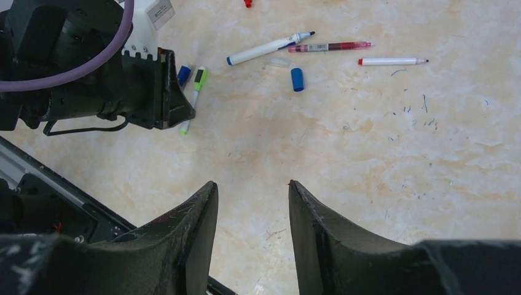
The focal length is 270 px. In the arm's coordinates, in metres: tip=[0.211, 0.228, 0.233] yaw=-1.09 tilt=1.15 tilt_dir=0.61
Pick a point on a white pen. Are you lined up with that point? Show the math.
White pen: at (270, 47)
Going straight down, the gripper lands at: (301, 205)
Gap right in the picture ≈ -0.035 m
Gap up in the picture ≈ 0.234 m
Picture right, in the arm's axes = (cos(yaw), sin(yaw)) = (cos(-1.09), sin(-1.09)) = (0.462, -0.887)
Picture up, in the arm's axes = (-sin(yaw), cos(yaw)) = (0.887, 0.462)
Move = gap right × picture right + gap up × picture up = -0.035 × (0.462, -0.887) + 0.234 × (0.887, 0.462) = (0.191, 0.139) m
Goal = tip + move = (0.211, 0.228) + (0.191, 0.139) = (0.402, 0.367) m
Distance to move = √(0.191² + 0.139²) = 0.236 m
Lined up (within 0.02 m)? 0.236 ≥ 0.02, so no
